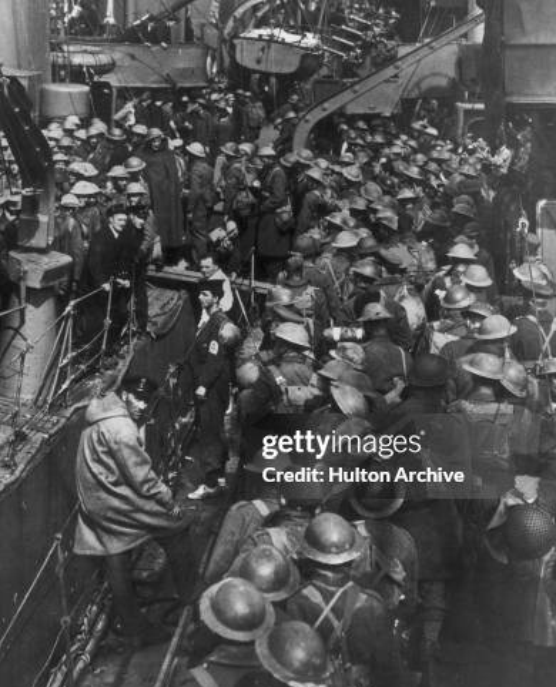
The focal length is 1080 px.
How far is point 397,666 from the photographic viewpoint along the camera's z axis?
5736 millimetres

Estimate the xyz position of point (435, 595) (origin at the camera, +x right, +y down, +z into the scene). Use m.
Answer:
(1.03, 1.65, 7.17)

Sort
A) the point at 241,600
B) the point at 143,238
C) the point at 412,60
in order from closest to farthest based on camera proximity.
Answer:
the point at 241,600 → the point at 143,238 → the point at 412,60

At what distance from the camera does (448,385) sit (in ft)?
27.3

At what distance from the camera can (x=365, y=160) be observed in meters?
20.7

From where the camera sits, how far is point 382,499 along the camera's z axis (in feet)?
22.4

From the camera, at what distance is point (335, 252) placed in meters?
12.5

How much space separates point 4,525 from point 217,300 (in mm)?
4382

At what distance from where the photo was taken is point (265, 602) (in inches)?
212

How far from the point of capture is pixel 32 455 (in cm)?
801

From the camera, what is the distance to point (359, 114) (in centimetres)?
2760

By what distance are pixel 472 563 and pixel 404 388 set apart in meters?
1.90

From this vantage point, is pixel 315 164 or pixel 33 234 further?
pixel 315 164

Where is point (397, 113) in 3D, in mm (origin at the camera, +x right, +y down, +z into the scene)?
(3170, -6130, 28668)

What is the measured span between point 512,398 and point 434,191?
11.0m

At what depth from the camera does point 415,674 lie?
286 inches

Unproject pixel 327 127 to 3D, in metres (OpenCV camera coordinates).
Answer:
(1.19, -5.22, 25.97)

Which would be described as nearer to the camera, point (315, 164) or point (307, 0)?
point (315, 164)

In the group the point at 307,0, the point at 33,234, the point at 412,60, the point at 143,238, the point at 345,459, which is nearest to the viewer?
the point at 345,459

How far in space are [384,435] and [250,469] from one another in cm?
104

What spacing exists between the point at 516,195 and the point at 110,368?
24.4 feet

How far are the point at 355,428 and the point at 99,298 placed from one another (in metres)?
5.31
